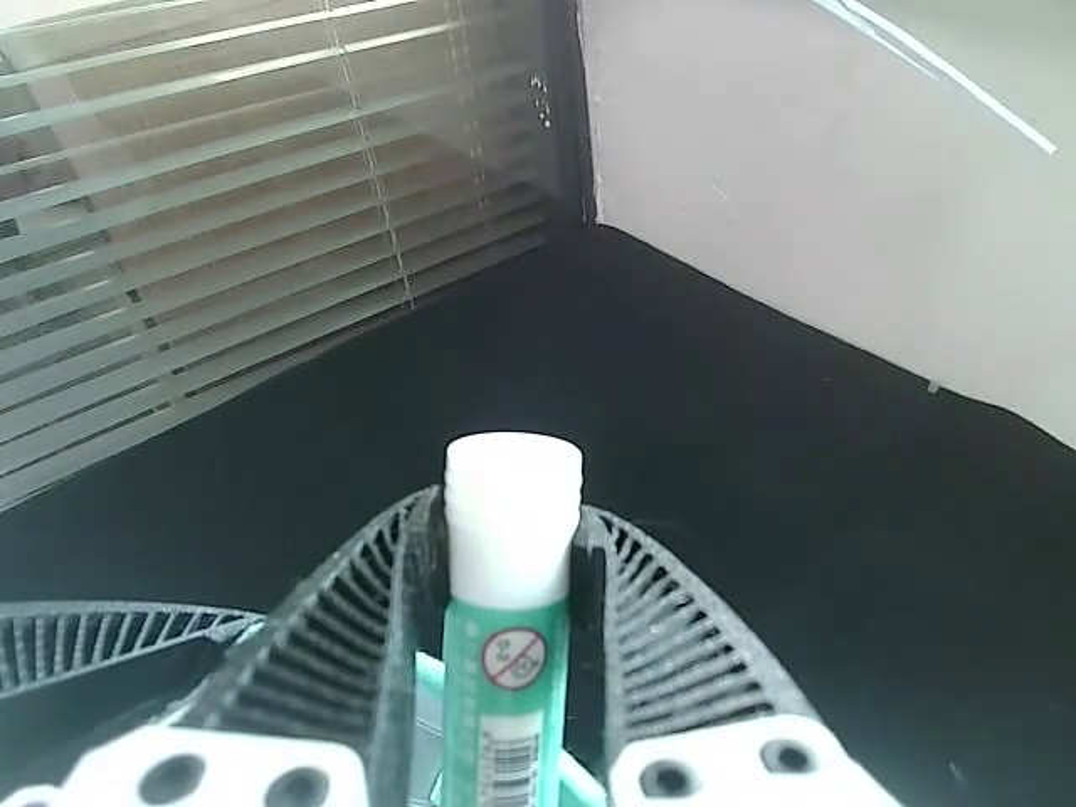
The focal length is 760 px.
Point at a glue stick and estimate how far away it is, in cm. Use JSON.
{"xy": [513, 486], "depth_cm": 11.4}
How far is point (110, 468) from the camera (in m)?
0.665
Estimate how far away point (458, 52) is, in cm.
67.3
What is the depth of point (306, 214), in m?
0.659
